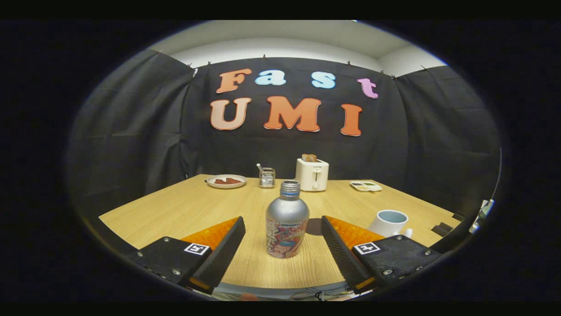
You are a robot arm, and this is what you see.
So how far away from us is the spot at pixel 200,250 in this picture, in millimetres? about 64 mm
Tell me the distance from the camera to the white toaster at 312,174. I need it in millimetres. about 593 mm
Does the silver metal bottle at 287,220 sit beyond the 86 mm mark from the camera? Return a boolean. true
What distance is the wooden table at 179,211 from the camera at, in millimetres? about 336 mm
Which one is closer up, the small white tray at 366,185 or the dark round coaster at 316,226? the dark round coaster
How far apart are the wooden table at 179,211 and the small metal rack at 266,177 in real space, point to point, in millimetres? about 385 mm
